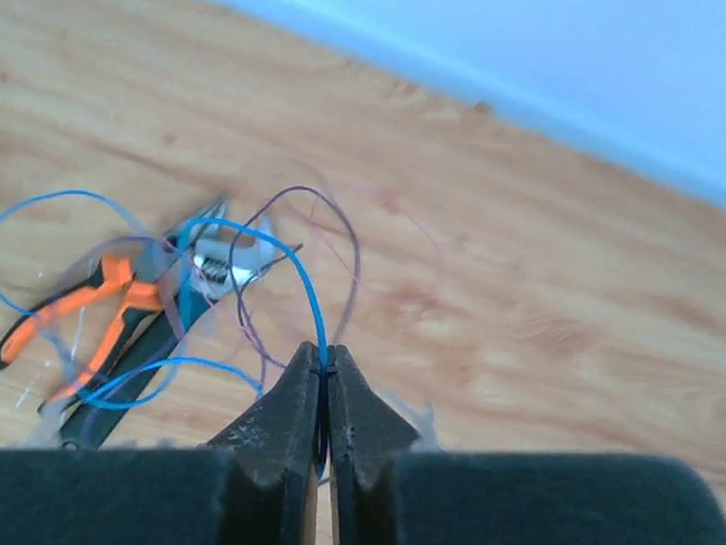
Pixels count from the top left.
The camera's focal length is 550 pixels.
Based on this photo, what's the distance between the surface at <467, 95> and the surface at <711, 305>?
25.1 centimetres
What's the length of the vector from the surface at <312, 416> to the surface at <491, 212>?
32.9 centimetres
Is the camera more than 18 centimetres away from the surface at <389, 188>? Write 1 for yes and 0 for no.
1
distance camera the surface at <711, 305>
44.1 centimetres
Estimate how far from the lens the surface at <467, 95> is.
40.5 centimetres
